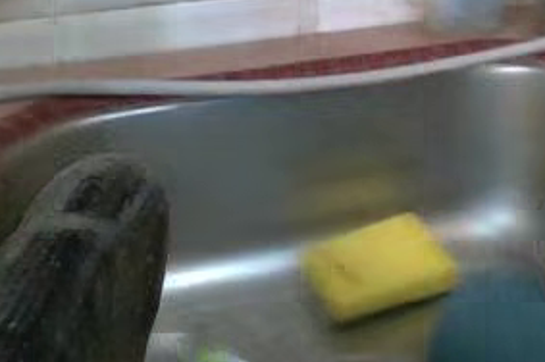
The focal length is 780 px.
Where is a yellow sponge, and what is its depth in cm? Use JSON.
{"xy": [374, 268], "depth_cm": 53.8}
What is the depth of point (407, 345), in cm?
50.7
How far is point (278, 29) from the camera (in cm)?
59.5
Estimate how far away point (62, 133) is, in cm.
48.3
